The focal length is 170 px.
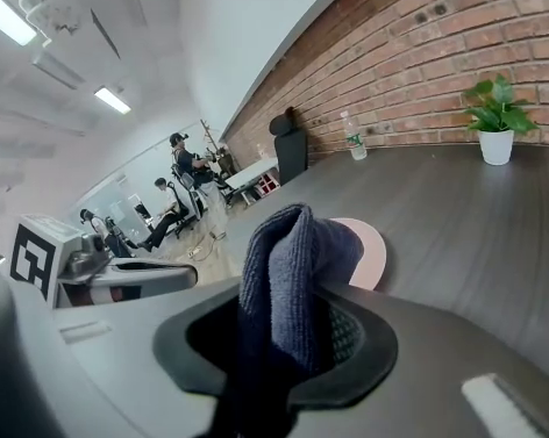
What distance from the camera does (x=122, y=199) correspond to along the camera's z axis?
3.371 meters

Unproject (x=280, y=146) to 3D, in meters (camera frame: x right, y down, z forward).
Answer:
(0.051, -0.589, 1.357)

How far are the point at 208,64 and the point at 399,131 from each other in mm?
2141

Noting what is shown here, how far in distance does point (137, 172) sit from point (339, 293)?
4.696m

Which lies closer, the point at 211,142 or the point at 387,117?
the point at 387,117

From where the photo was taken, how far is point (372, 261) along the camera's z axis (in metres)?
0.300

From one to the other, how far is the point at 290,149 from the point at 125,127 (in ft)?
13.740

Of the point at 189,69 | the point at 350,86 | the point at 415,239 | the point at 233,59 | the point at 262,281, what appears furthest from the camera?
the point at 189,69

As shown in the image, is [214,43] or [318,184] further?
[214,43]

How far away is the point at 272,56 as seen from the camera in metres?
0.733

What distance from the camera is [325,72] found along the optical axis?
0.686 meters

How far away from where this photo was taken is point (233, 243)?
0.677 meters

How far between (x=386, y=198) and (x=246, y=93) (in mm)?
1438

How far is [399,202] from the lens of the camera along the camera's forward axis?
39.5 centimetres

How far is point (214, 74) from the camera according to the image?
61.22 inches

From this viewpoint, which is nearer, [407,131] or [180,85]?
[407,131]

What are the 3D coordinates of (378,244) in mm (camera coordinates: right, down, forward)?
(196, 54, 307)

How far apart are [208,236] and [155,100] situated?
3.322 metres

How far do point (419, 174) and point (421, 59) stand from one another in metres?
0.403

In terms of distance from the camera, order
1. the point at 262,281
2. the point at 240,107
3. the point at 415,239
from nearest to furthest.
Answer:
the point at 262,281
the point at 415,239
the point at 240,107

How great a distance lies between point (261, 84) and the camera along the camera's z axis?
1226 mm

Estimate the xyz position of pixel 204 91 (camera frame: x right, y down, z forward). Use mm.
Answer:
(-1201, -2071, 2332)

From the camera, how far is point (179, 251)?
3.016 meters
